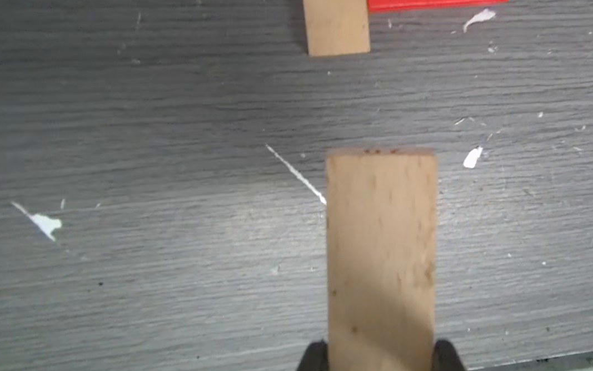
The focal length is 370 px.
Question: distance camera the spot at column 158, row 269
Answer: Approximately 18.7 centimetres

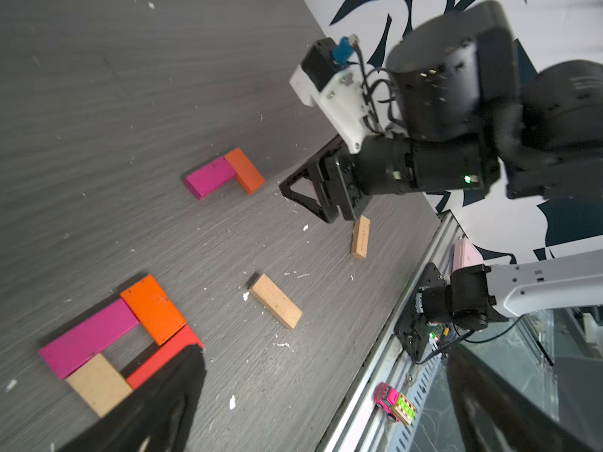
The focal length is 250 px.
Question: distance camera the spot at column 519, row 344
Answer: Approximately 66.1 centimetres

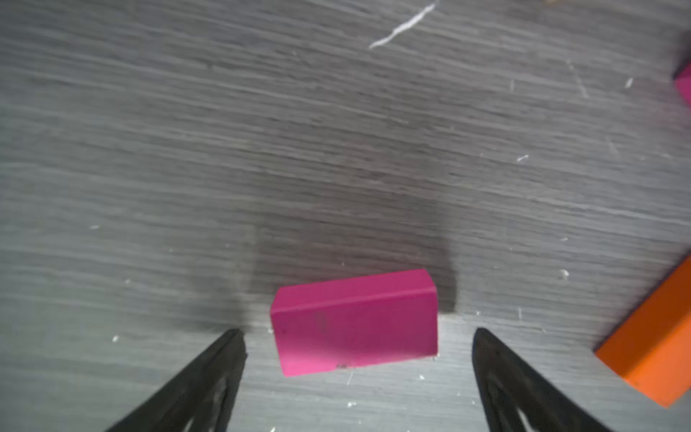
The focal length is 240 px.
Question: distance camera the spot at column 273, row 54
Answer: Approximately 7.6 centimetres

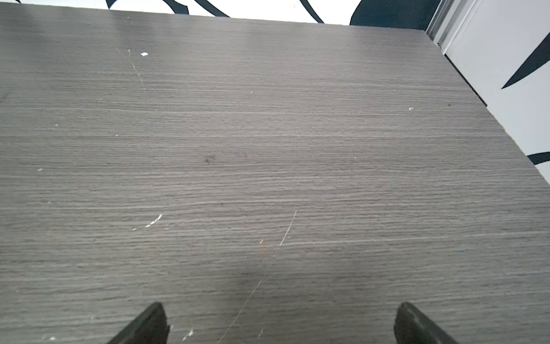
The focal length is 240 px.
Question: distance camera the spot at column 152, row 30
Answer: Approximately 33.2 centimetres

